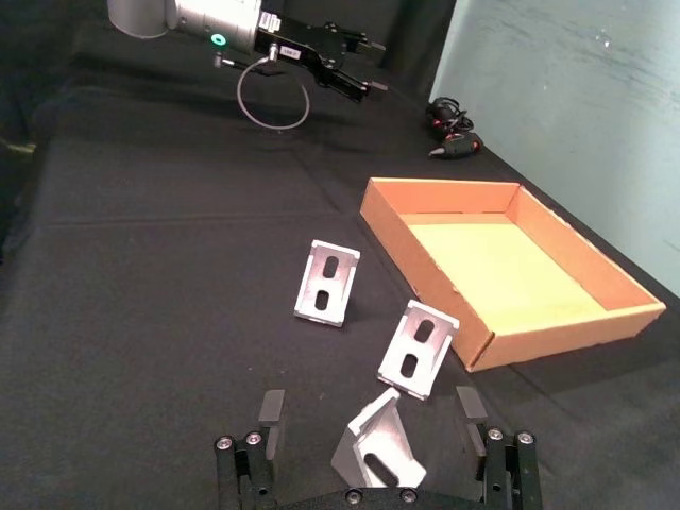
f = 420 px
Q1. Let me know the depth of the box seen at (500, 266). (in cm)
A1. 41.8 cm.

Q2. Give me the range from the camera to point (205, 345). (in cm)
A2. 25.9 cm.

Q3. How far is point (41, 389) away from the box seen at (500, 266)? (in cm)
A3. 38.0 cm.

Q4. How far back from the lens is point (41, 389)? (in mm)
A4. 215 mm.

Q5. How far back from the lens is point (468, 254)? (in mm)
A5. 420 mm.

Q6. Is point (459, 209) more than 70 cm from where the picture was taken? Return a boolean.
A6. False

